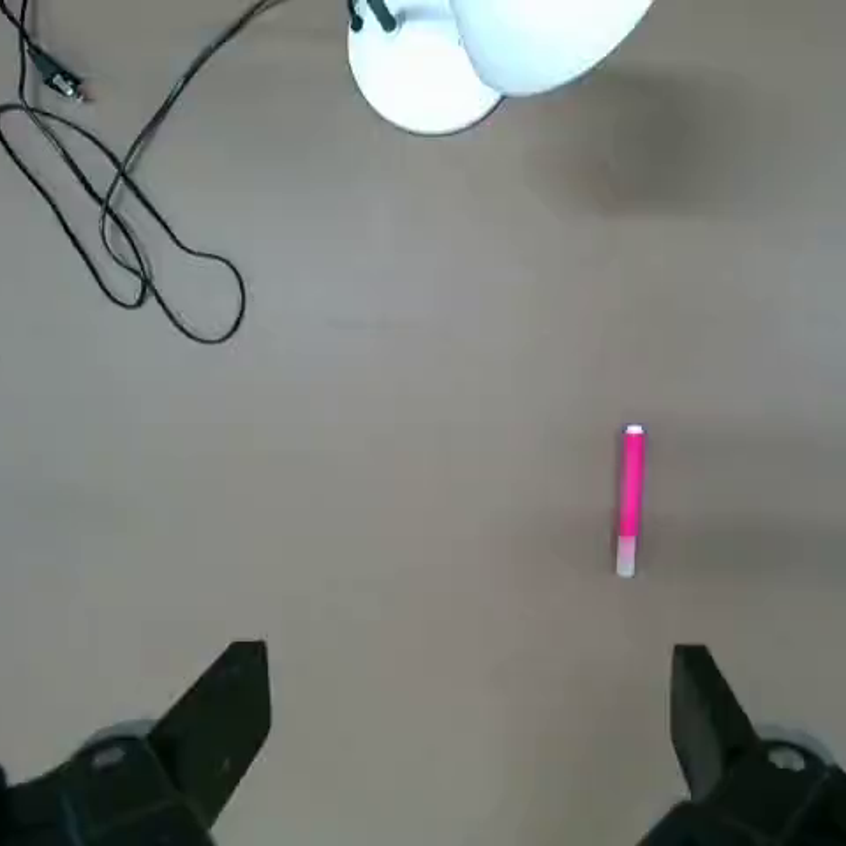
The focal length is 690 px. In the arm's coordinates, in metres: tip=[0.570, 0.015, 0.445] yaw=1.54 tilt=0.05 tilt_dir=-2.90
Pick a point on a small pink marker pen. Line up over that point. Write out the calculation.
Small pink marker pen: pixel (635, 432)
Where the gripper would land: (516, 449)
Gap right in the image ~ 0.101 m
Gap up in the image ~ 0.017 m
Image right, in the arm's axes = (cos(yaw), sin(yaw)) = (cos(1.54), sin(1.54)) = (0.031, 1.000)
Image up, in the arm's axes = (-sin(yaw), cos(yaw)) = (-1.000, 0.031)
Move = gap right * image right + gap up * image up = 0.101 * (0.031, 1.000) + 0.017 * (-1.000, 0.031) = (-0.014, 0.102) m
Goal = tip + move = (0.570, 0.015) + (-0.014, 0.102) = (0.556, 0.117) m
Length of the move = sqrt((-0.014)**2 + 0.102**2) = 0.103 m
Lined up before moving (within 0.02 m)? 0.103 >= 0.02, so no
